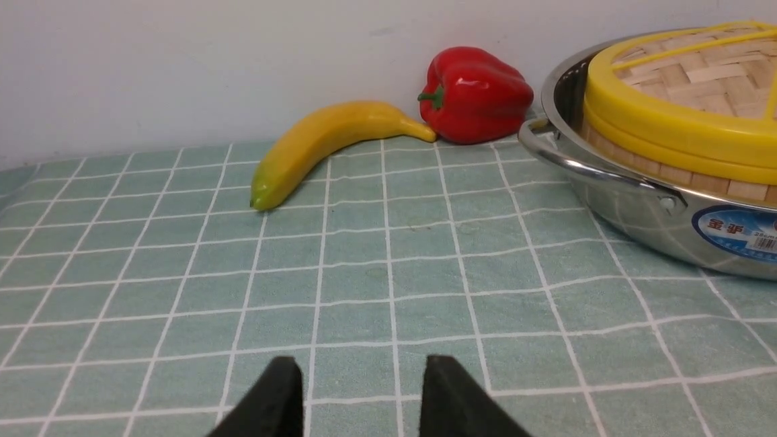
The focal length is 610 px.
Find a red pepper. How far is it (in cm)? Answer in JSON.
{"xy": [476, 96], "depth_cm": 51.7}
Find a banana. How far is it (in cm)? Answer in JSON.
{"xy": [354, 122], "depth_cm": 56.4}
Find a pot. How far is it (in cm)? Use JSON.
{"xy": [712, 230], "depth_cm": 32.4}
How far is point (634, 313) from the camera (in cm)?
34.7
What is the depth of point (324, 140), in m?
0.54
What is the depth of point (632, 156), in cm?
36.6
